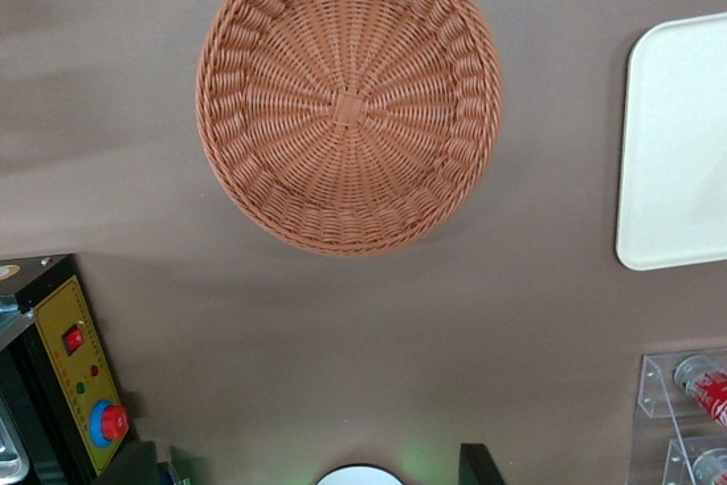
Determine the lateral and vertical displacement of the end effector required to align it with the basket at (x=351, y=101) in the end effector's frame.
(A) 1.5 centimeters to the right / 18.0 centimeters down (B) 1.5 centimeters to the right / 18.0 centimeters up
(B)
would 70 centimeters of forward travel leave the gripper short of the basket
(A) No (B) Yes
(A)
